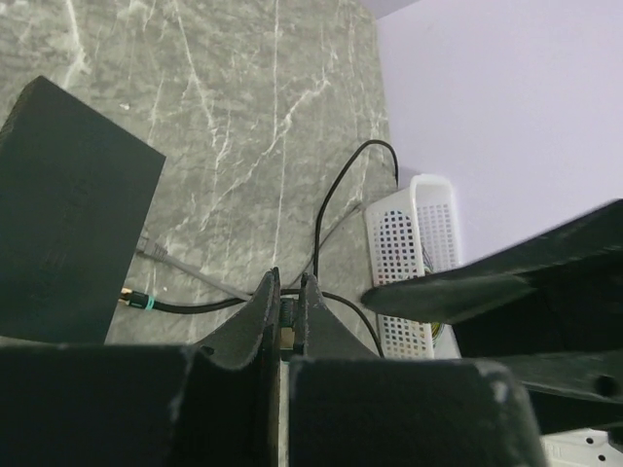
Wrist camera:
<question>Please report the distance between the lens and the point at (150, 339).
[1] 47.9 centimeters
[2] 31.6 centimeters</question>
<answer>2</answer>
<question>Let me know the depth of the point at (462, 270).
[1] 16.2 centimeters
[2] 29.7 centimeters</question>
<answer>1</answer>
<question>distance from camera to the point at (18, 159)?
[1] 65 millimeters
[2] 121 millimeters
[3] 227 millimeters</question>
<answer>3</answer>
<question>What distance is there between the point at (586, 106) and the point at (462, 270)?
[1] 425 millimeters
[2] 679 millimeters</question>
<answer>2</answer>
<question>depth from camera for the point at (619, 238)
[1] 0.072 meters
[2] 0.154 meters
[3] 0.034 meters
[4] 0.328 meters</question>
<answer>2</answer>
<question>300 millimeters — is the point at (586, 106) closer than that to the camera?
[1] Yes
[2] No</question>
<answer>2</answer>
